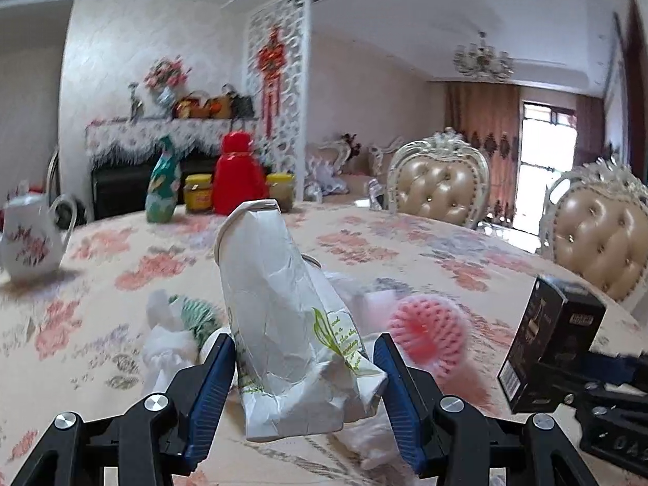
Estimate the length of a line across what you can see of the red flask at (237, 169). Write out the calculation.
Physical span: about 13.8 cm
Edges: (213, 178), (259, 163)
Apparent span = sqrt((259 - 213)^2 + (178 - 163)^2) = 48 px
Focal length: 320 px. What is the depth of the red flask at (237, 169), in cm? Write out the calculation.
Depth = focal length * physical span / apparent span = 320 * 13.8 / 48 = 92.0 cm
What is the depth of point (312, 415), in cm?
9.0
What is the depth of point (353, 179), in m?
3.635
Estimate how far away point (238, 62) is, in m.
2.754
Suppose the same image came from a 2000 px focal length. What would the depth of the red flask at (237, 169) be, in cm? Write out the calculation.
Depth = focal length * physical span / apparent span = 2000 * 13.8 / 48 = 575.0 cm
